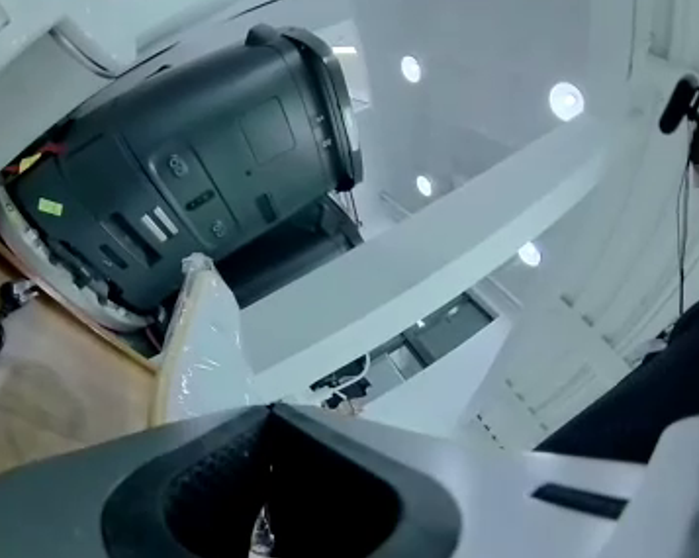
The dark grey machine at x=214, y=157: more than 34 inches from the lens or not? No
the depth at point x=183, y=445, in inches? Approximately 2.7 inches
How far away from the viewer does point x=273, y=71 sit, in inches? Approximately 24.7 inches
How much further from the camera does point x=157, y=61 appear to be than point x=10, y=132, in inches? Approximately 43.9 inches
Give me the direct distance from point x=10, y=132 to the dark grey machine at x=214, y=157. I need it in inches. Approximately 25.7 inches
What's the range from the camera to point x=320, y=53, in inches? Approximately 24.4 inches
